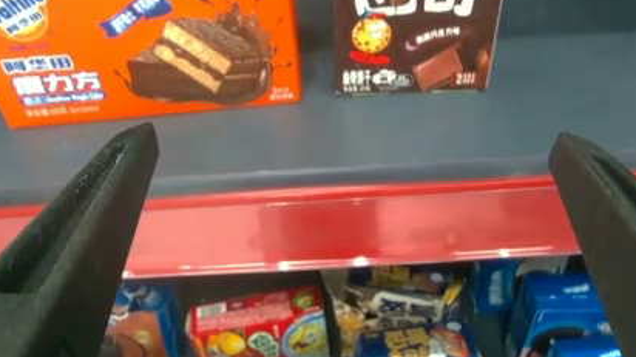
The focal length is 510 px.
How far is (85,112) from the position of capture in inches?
10.94

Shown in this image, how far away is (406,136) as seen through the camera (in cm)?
25.5

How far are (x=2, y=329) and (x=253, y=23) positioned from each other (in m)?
0.20

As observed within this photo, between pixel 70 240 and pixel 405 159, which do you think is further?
pixel 405 159

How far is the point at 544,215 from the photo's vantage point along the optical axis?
239 mm

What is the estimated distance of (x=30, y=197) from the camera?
244 millimetres

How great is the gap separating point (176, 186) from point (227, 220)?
0.097ft

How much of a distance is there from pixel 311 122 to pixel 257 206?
0.06 m

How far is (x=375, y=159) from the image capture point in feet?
0.80

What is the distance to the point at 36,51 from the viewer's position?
25.4 centimetres

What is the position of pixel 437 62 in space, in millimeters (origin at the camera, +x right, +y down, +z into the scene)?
(65, -63, 273)

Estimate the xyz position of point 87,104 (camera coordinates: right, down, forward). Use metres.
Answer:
(-0.127, -0.041, 0.275)

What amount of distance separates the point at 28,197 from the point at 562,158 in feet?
0.77

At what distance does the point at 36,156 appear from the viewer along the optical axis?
0.26 meters

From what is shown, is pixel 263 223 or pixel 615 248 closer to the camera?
pixel 615 248

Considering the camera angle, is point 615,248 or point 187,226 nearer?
point 615,248

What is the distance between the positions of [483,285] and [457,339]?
15.8 cm

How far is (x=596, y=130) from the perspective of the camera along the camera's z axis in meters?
0.26

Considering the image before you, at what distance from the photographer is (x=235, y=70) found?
0.27 m

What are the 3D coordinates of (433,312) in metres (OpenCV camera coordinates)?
(0.110, 0.128, 0.482)
